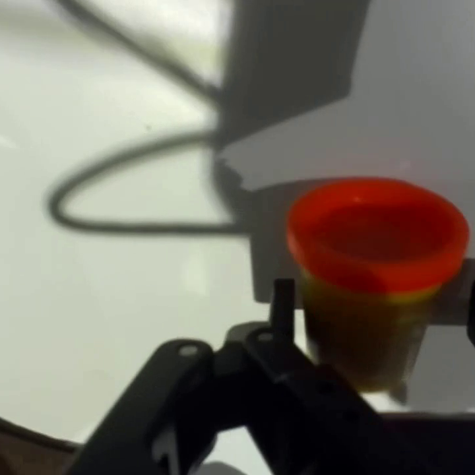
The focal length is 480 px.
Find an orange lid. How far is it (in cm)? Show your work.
Pixel: (377, 231)
Opposite edges: (287, 235), (468, 235)
Size in pixels = 468 − 287 = 181 px
Real size ≈ 5.2 cm
Distance = focal length × real size / size in pixels = 480 × 5.2 / 181 = 13.8 cm
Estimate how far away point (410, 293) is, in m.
0.128
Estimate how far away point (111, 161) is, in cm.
16.3
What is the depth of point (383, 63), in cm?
14.5
